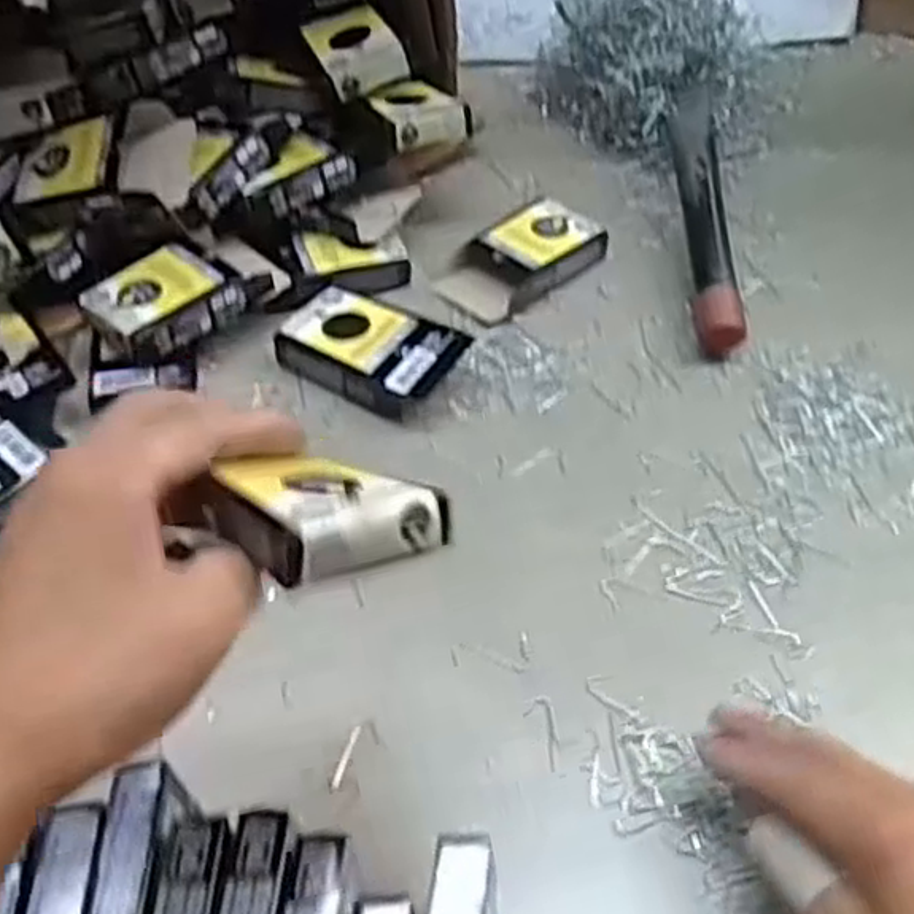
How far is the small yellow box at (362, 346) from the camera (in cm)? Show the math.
Edges: (292, 314), (441, 382)
True span ~ 8.8 cm
Span in the image = sqrt((441 - 292)**2 + (382 - 314)**2) = 164 px
Focal length ~ 1070 px
Depth = focal length * true span / span in the image = 1070 * 8.8 / 164 = 57.4 cm
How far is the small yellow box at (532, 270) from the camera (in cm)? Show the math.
Edges: (449, 304), (587, 216)
True span ~ 9.7 cm
Span in the image = sqrt((587 - 449)**2 + (304 - 216)**2) = 164 px
Depth = focal length * true span / span in the image = 1070 * 9.7 / 164 = 63.3 cm
